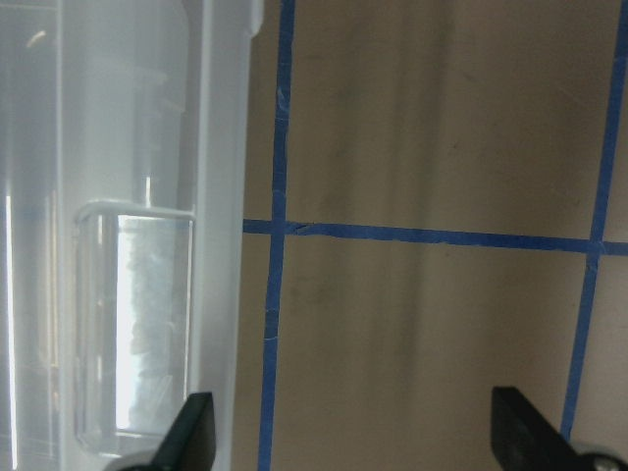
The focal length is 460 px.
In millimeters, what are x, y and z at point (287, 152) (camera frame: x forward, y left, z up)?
(323, 20, 59)

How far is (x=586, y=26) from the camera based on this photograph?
1.041 feet

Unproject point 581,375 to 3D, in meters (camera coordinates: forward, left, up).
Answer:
(0.355, -0.207, -0.109)

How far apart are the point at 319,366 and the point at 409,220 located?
0.425ft

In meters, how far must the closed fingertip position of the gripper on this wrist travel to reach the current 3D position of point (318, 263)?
0.18

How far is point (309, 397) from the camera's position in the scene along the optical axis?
0.35 m

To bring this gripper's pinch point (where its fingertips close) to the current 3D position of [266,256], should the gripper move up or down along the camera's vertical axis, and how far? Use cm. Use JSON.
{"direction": "up", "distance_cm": 4.2}

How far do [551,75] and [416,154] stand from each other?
11.0 cm

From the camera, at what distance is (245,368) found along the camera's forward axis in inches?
13.58

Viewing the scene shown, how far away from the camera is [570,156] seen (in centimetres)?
33.0

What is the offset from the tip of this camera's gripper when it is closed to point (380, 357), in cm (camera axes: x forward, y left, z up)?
(18.7, -3.7, -3.5)

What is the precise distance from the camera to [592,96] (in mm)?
324

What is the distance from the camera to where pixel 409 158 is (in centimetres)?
32.6

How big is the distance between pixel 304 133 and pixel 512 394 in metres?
0.23

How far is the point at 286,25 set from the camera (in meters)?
0.31

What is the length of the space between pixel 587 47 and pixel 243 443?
385 millimetres

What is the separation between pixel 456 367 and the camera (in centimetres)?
35.1

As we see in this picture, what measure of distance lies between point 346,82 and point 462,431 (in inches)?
11.01

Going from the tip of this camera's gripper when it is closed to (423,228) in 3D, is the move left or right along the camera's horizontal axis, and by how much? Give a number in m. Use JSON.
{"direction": "right", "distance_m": 0.067}

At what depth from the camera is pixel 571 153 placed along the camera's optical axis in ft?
1.08

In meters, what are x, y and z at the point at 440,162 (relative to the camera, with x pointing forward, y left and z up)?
(0.328, -0.089, 0.052)

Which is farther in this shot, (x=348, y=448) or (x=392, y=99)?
(x=348, y=448)

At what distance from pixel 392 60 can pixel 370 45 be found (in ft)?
0.06

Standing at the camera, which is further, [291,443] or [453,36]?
[291,443]
